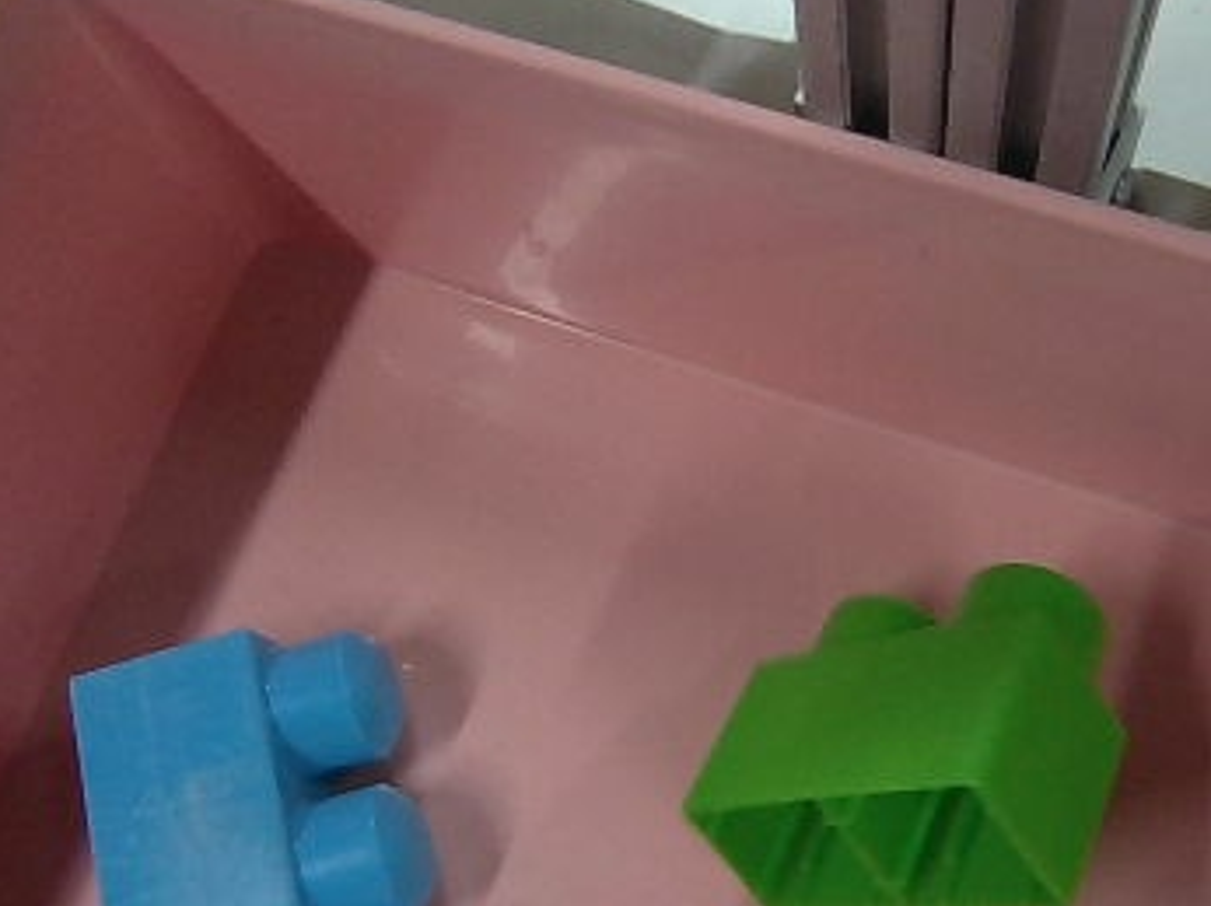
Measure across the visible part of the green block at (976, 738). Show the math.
True span ~ 7.3 cm
Endpoints: (719, 738), (1121, 738)
Span in the image = 1121 - 719 = 402 px
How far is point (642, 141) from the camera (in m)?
0.268
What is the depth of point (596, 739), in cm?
33.1
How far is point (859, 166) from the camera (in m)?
0.249
